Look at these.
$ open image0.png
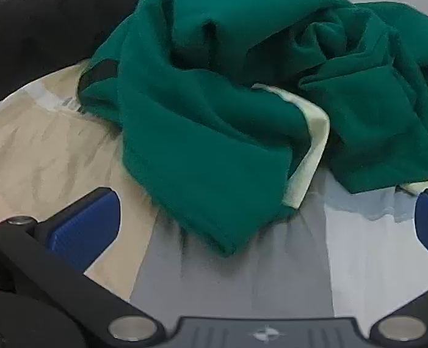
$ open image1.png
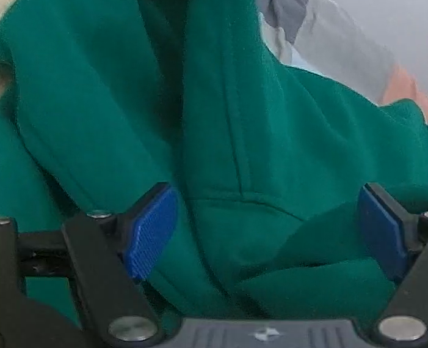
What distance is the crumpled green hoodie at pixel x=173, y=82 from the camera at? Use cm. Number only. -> 28.5
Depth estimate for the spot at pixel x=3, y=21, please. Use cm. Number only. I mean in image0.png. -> 56.6
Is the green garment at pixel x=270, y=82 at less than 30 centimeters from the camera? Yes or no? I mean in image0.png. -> no
